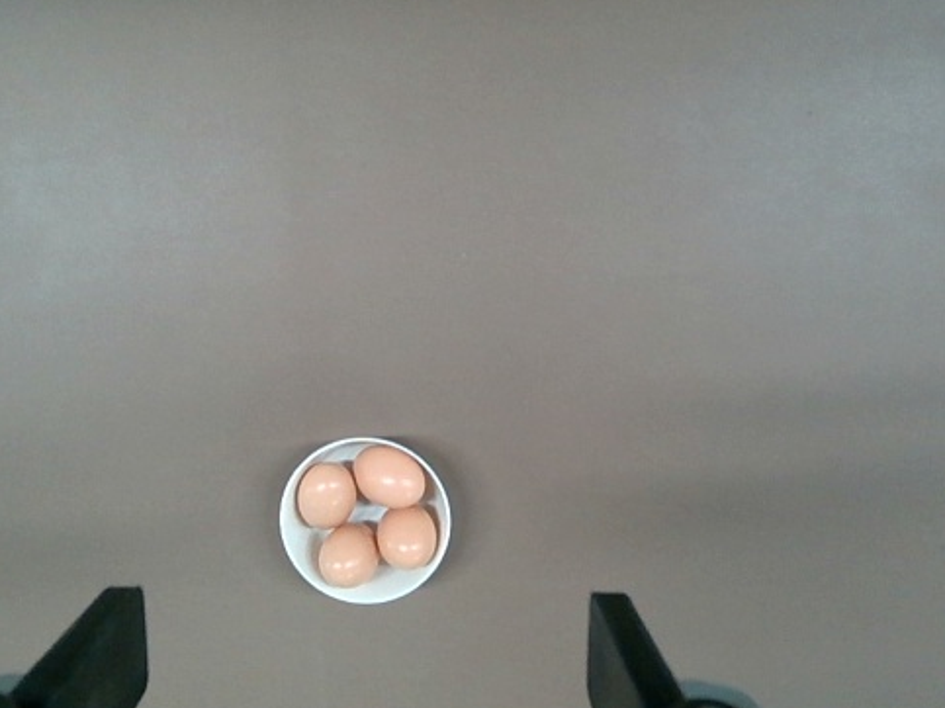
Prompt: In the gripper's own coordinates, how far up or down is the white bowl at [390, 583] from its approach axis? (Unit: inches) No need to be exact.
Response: Move the gripper 6 inches down.

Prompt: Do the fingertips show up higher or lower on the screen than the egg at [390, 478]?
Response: The fingertips are lower in the picture.

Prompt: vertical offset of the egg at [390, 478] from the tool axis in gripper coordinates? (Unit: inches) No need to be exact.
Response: Move the gripper 3 inches down.

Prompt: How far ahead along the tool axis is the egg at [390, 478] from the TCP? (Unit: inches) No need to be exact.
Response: About 14 inches, forward only.

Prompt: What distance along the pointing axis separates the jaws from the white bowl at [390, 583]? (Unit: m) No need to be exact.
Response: 0.35 meters along the approach axis.

